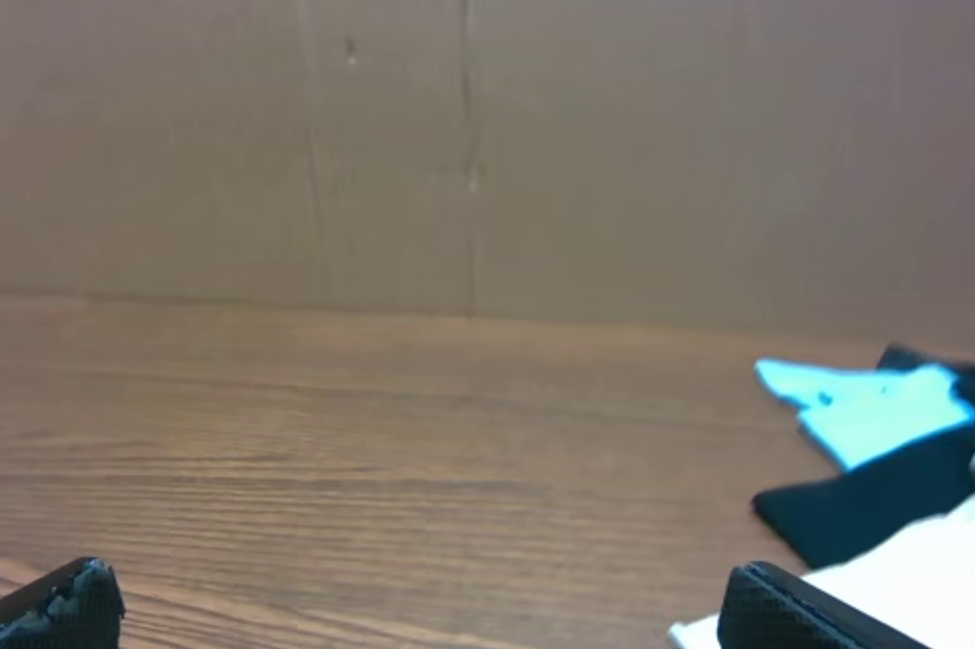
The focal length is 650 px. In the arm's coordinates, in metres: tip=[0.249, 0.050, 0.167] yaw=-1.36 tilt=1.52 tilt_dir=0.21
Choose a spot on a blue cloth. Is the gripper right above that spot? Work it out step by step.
Blue cloth: at (868, 410)
Spot straight below the gripper: below the picture
Gap right in the picture ≈ 0.288 m
Gap up in the picture ≈ 0.296 m
Picture right, in the arm's axes = (cos(yaw), sin(yaw)) = (cos(-1.36), sin(-1.36)) = (0.209, -0.978)
Picture up, in the arm's axes = (-sin(yaw), cos(yaw)) = (0.978, 0.209)
Move = gap right × picture right + gap up × picture up = 0.288 × (0.209, -0.978) + 0.296 × (0.978, 0.209) = (0.350, -0.220) m
Goal = tip + move = (0.249, 0.050) + (0.350, -0.220) = (0.599, -0.170) m
Length of the move = √(0.350² + (-0.220)²) = 0.413 m
Lined up (within 0.02 m)? 0.413 ≥ 0.02, so no
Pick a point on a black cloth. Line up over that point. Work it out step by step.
Black cloth: at (836, 518)
Spot straight below the gripper: below the picture
Gap right in the picture ≈ 0.216 m
Gap up in the picture ≈ 0.202 m
Picture right, in the arm's axes = (cos(yaw), sin(yaw)) = (cos(-1.36), sin(-1.36)) = (0.209, -0.978)
Picture up, in the arm's axes = (-sin(yaw), cos(yaw)) = (0.978, 0.209)
Move = gap right × picture right + gap up × picture up = 0.216 × (0.209, -0.978) + 0.202 × (0.978, 0.209) = (0.243, -0.169) m
Goal = tip + move = (0.249, 0.050) + (0.243, -0.169) = (0.492, -0.119) m
Length of the move = √(0.243² + (-0.169)²) = 0.296 m
Lined up already (within 0.02 m)? 0.296 ≥ 0.02, so no
